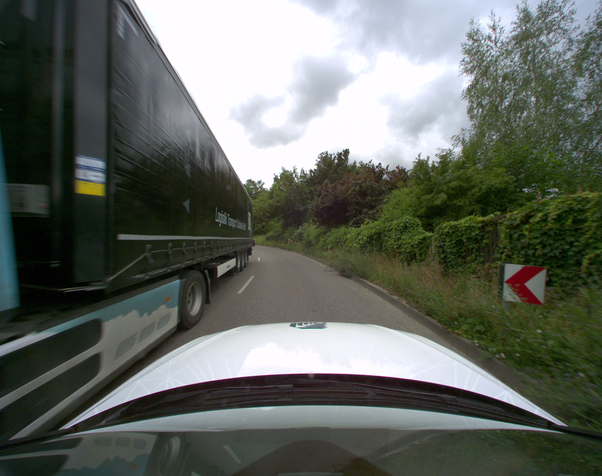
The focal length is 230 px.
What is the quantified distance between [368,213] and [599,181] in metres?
8.12

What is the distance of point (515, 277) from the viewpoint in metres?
3.08

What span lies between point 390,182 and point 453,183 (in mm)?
6962

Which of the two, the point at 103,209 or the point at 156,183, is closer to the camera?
the point at 103,209

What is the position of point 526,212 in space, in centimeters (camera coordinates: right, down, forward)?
(345, -38, 351)

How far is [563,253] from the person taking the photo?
2.95 meters

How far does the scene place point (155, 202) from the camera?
270cm

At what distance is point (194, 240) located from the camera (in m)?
3.68

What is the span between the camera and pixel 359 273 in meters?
7.85

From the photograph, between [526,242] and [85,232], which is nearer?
[85,232]

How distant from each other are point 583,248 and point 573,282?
451 millimetres

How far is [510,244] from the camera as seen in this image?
3555 millimetres

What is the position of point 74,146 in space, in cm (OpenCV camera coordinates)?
(-184, -71, 180)

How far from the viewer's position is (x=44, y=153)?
1569mm

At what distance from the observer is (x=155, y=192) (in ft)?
8.82

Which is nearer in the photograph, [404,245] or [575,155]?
[404,245]

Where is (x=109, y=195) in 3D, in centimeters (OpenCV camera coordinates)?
(-183, -38, 211)

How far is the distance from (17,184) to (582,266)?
545 cm

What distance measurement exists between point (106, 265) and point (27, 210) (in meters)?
0.75

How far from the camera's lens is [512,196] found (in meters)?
7.97

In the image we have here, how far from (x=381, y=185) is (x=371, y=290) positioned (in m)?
8.91

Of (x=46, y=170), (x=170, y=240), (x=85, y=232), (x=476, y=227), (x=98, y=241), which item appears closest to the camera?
(x=46, y=170)

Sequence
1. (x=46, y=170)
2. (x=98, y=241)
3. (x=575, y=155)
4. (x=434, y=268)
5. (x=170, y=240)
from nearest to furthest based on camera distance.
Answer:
1. (x=46, y=170)
2. (x=98, y=241)
3. (x=170, y=240)
4. (x=434, y=268)
5. (x=575, y=155)
